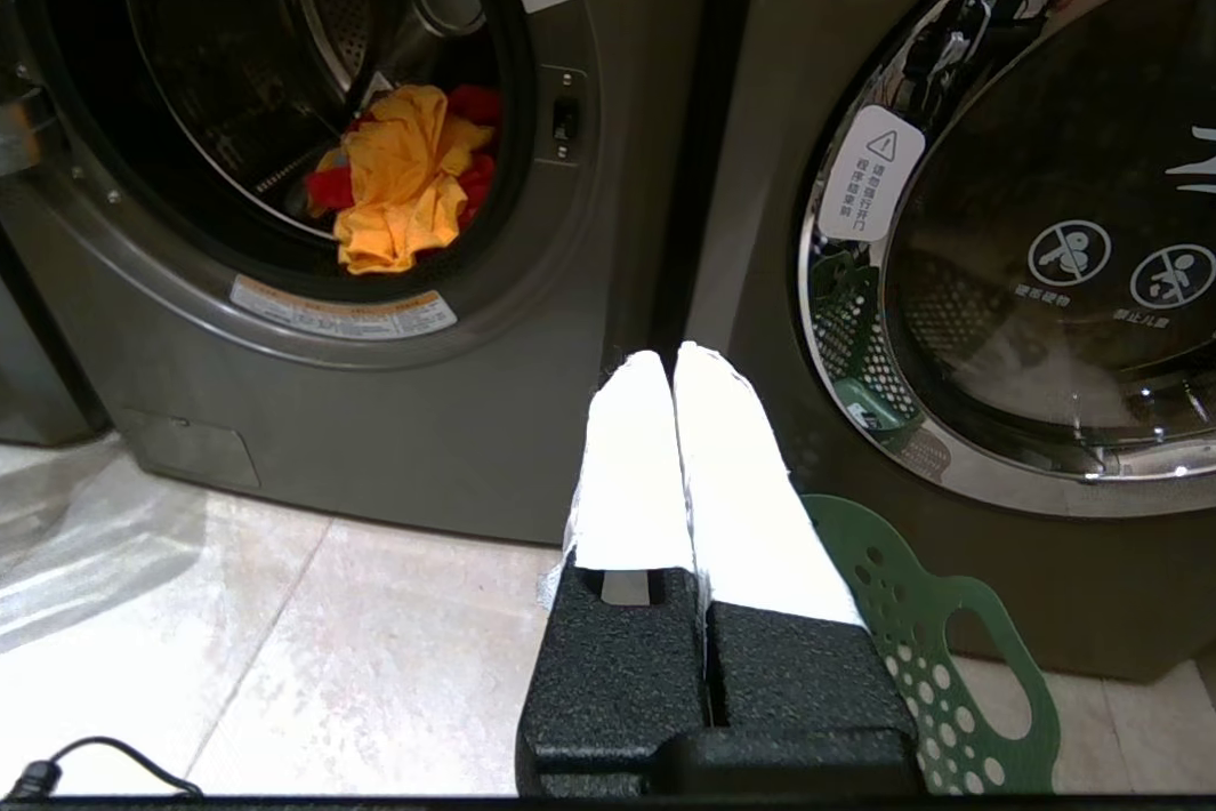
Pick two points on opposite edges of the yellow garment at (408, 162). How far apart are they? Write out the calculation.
Physical size ≈ 20.1 cm
Edge pixels: (372, 271), (434, 87)
Size in the image = √((434 - 372)² + (271 - 87)²) = 194 px
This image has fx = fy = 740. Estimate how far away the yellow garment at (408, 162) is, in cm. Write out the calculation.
Depth = focal length · physical size / size in the image = 740 · 20.1 / 194 = 76.7 cm
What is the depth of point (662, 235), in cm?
66.4
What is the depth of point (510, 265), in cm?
70.9
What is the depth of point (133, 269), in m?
0.754
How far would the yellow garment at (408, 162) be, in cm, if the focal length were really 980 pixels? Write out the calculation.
Depth = focal length · physical size / size in the image = 980 · 20.1 / 194 = 101.5 cm
